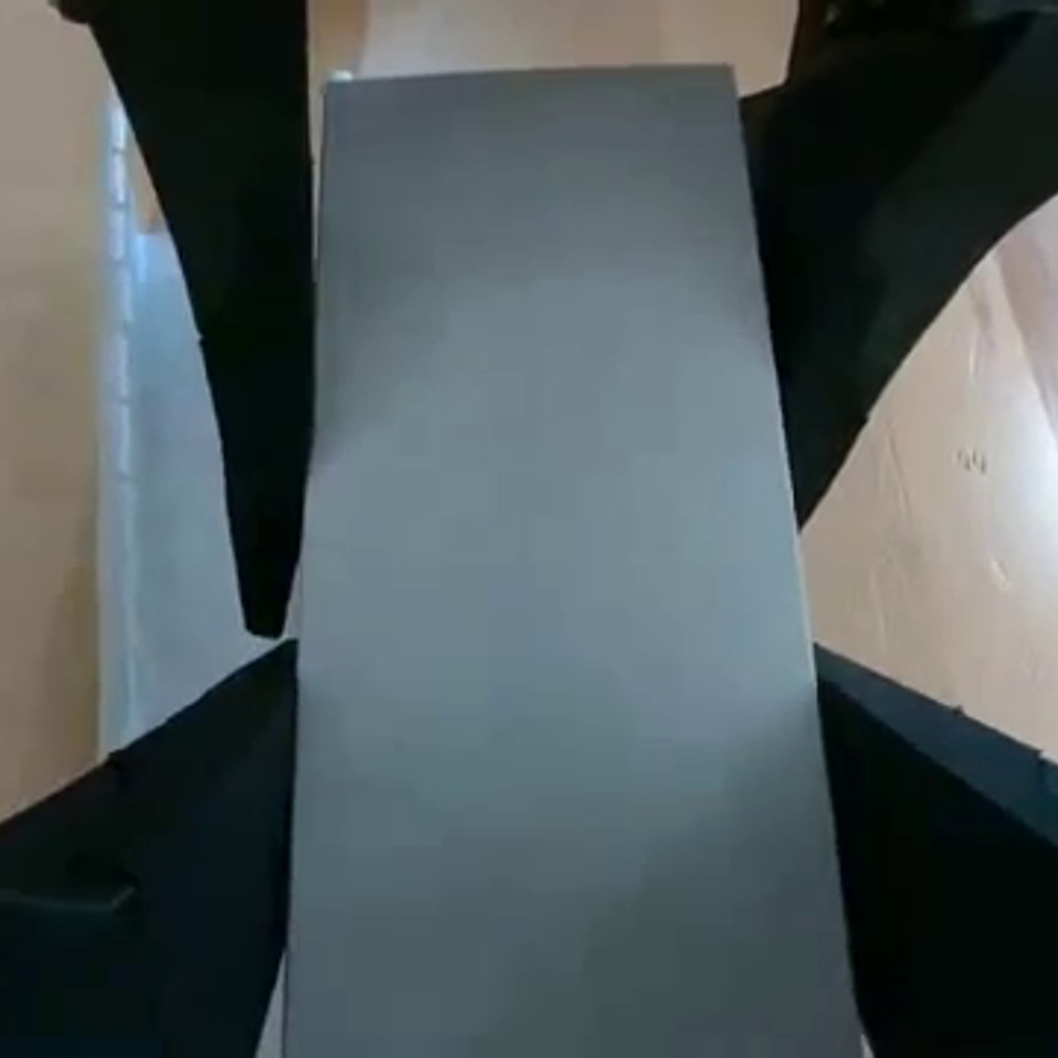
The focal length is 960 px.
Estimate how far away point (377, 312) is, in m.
0.096
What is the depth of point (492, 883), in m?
0.082
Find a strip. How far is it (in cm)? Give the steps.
Pixel: (548, 501)
Opposite edges: (301, 561), (797, 561)
Apparent size = 797 − 301 = 496 px
Real size ≈ 4.7 cm
Distance from the camera = focal length × real size ÷ apparent size = 960 × 4.7 ÷ 496 = 9.1 cm
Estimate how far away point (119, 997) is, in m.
0.055
